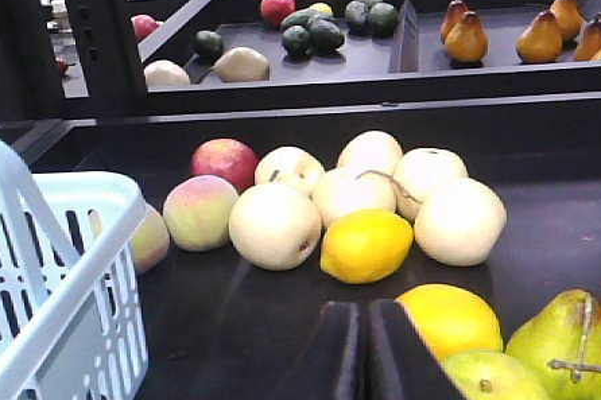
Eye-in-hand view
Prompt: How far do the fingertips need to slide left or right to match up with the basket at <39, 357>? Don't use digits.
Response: Left fifteen centimetres.

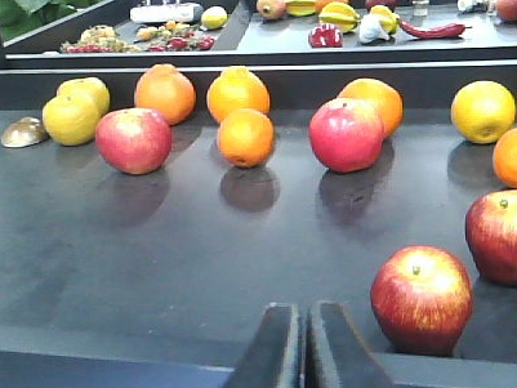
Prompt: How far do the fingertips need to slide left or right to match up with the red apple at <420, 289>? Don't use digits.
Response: Right nine centimetres.

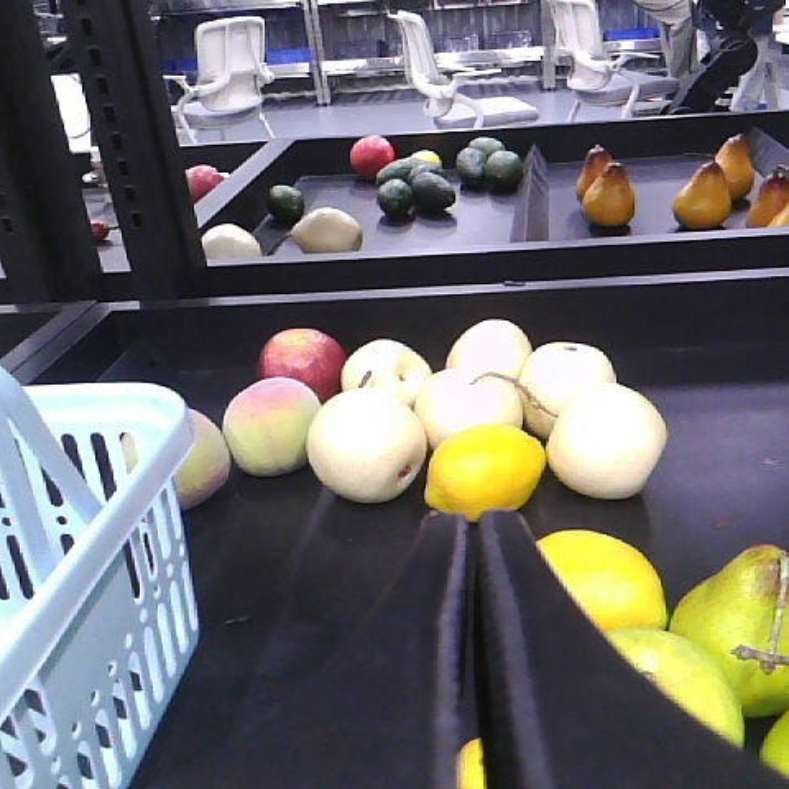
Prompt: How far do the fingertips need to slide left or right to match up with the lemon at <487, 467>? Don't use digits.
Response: Right two centimetres.

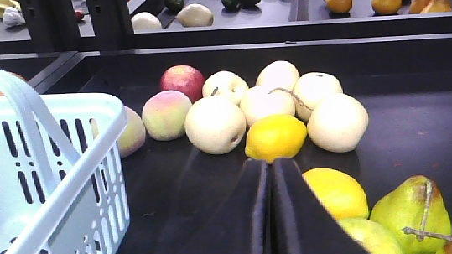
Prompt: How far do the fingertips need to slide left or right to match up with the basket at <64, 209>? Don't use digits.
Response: Left fourteen centimetres.

